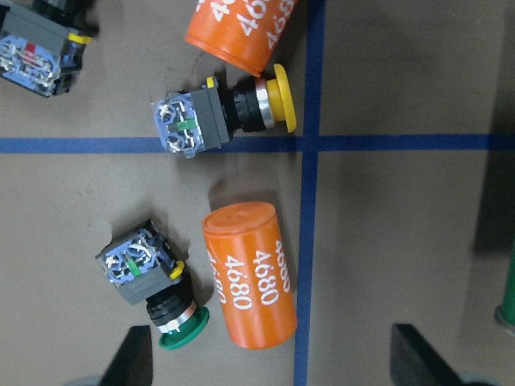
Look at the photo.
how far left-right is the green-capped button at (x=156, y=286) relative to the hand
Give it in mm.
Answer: left 67
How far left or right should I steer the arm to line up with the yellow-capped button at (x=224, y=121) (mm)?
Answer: left 23
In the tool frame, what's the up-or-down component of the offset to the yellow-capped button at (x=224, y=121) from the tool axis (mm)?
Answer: up 87
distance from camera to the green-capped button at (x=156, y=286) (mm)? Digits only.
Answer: 251
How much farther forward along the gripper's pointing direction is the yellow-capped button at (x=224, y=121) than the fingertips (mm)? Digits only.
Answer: 75
